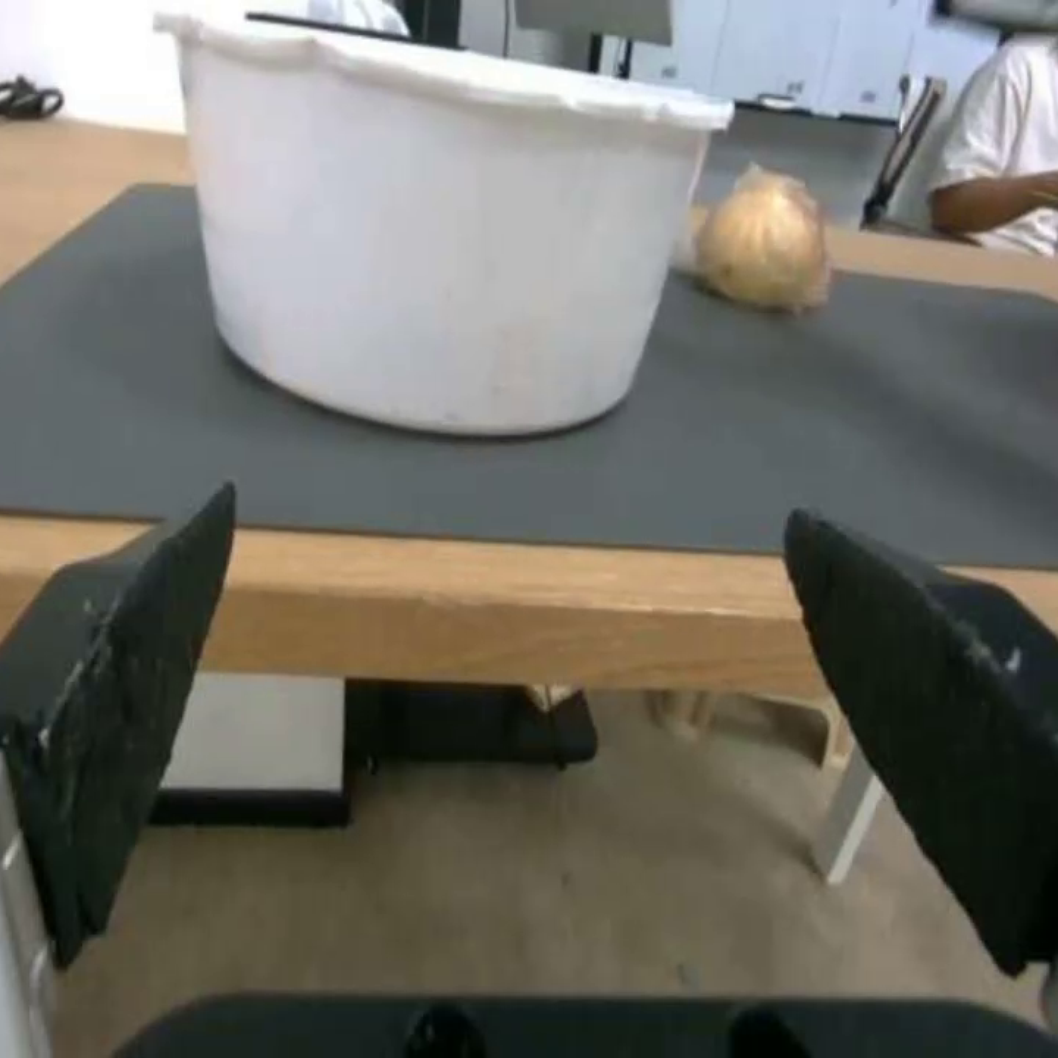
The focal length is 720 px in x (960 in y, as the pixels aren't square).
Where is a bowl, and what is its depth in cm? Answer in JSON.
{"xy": [438, 235], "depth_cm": 23.8}
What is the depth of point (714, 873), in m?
1.158
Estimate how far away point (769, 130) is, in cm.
294.8
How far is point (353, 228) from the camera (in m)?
0.239
